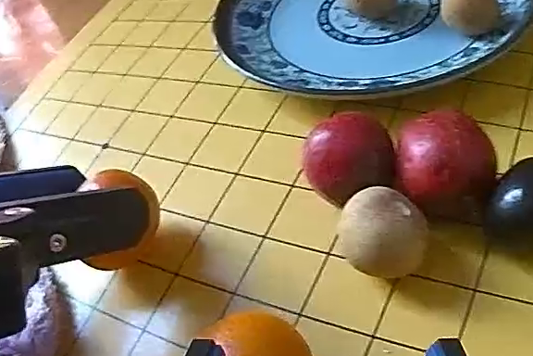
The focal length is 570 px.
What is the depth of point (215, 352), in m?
0.108
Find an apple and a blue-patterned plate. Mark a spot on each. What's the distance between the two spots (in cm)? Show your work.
Apple: pixel (345, 151), depth: about 16.8 cm
Blue-patterned plate: pixel (283, 26), depth: about 25.4 cm
Difference across the image: about 7.1 cm
Depth difference = 25.4 - 16.8 = 8.6 cm
Total distance = sqrt(difference across the image^2 + depth difference^2) = sqrt(7.1^2 + 8.6^2) = 11.2 cm
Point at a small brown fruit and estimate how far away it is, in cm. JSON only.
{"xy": [468, 9], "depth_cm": 21.1}
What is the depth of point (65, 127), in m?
0.252
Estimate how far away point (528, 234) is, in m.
0.149
